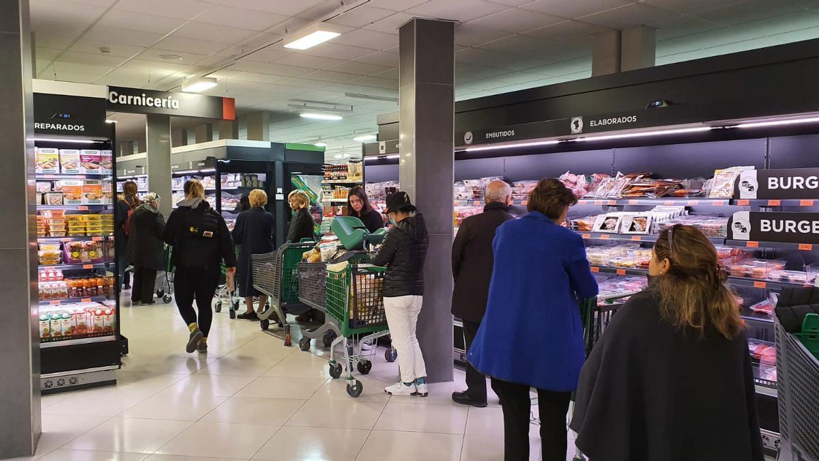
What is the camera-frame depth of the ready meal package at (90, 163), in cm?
548.8
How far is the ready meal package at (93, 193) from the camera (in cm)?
551.2
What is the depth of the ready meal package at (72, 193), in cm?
542.6
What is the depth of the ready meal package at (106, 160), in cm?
551.2
